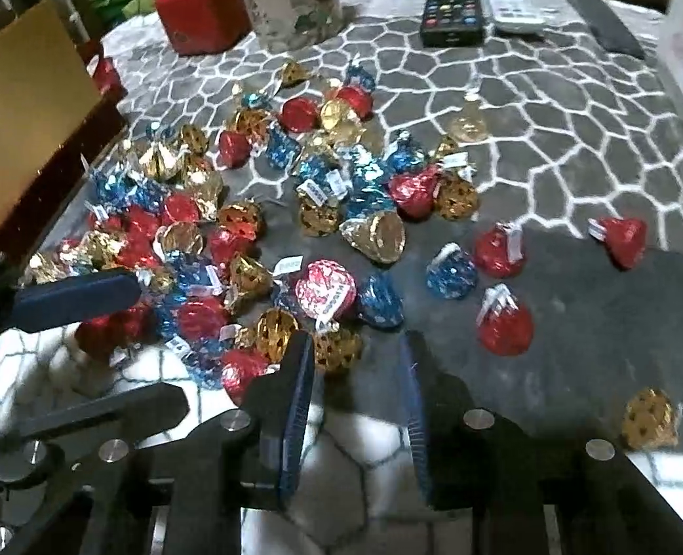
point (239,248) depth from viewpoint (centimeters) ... 17.9
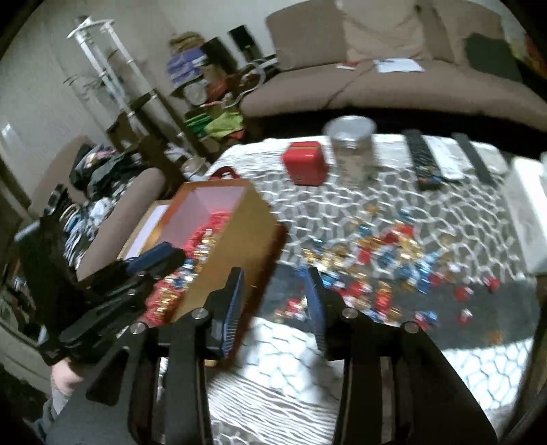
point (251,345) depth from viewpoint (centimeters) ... 26.6
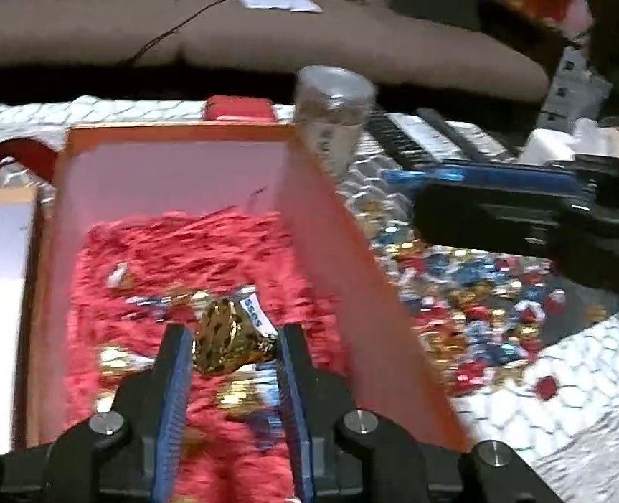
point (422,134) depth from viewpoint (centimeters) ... 62.0
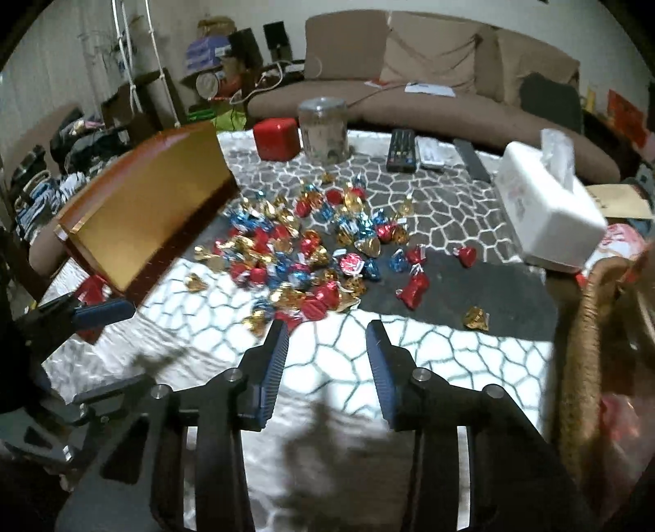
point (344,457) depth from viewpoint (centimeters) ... 14.3
